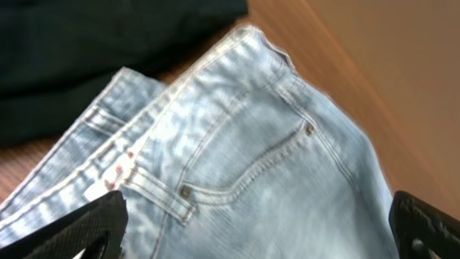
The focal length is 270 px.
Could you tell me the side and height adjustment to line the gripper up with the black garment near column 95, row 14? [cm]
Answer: 10.7 centimeters left, 4.9 centimeters up
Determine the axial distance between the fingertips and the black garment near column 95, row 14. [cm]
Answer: 11.4 centimeters
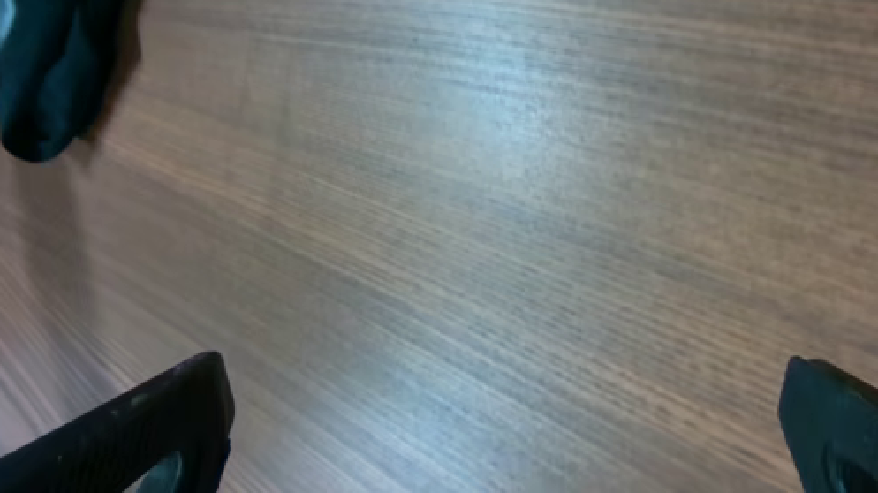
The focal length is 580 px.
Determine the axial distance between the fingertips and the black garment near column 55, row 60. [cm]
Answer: 29.1 centimeters
